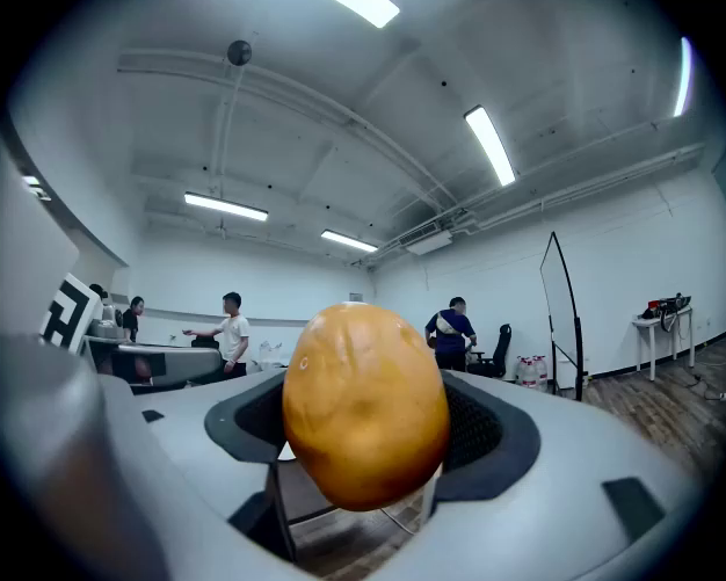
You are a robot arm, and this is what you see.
| distance camera to pixel (212, 258) | 319 centimeters. |
| camera proximity pixel (266, 195) vs pixel (277, 270) | Pixel (266, 195). |
| front-most of pixel (229, 240), pixel (364, 153) | Pixel (364, 153). |
